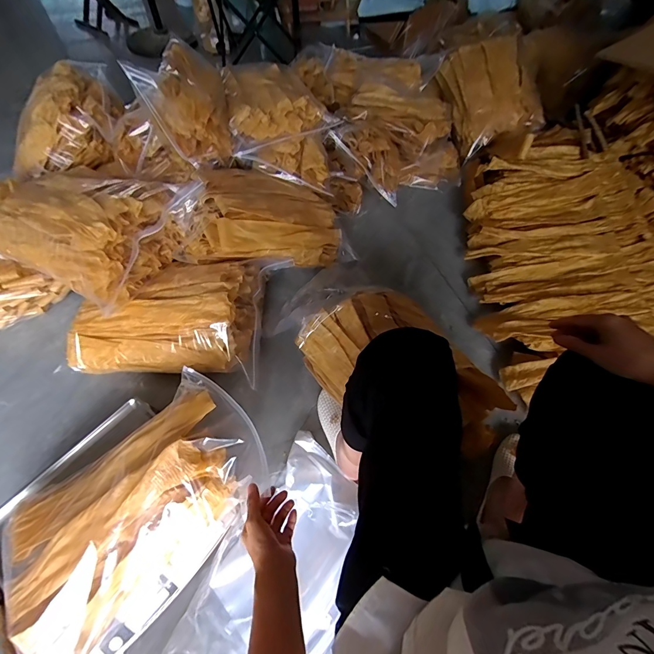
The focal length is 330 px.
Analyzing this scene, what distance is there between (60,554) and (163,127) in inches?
34.45

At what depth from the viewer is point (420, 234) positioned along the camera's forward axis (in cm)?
114.0

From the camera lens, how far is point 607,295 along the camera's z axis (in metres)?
0.849

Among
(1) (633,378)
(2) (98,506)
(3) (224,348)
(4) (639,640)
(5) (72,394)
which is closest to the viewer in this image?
(4) (639,640)

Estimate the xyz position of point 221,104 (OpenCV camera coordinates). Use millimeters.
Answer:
(-306, -646, 972)

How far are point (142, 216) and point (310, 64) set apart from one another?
935 mm

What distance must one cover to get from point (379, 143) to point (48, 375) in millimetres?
1194

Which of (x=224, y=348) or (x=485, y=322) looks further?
(x=485, y=322)

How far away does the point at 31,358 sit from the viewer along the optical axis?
2.856ft

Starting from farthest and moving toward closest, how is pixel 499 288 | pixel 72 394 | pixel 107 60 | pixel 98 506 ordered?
1. pixel 107 60
2. pixel 499 288
3. pixel 72 394
4. pixel 98 506

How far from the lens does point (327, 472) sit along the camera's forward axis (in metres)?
0.721

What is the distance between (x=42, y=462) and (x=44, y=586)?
1.099 ft

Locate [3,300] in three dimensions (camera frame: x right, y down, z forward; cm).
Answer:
(-80.1, -6.5, 82.8)

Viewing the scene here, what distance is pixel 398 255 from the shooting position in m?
1.062

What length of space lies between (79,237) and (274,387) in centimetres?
52.4

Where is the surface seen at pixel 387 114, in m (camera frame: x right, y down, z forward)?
(0.210, -0.736, 1.160)

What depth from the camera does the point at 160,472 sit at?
533 mm

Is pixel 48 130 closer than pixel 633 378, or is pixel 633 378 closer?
pixel 633 378

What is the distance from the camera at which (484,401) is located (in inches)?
26.44

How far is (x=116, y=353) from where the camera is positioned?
770mm

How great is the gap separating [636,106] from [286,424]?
141.8 cm

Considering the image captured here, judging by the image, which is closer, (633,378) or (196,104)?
(633,378)

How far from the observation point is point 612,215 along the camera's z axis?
966mm
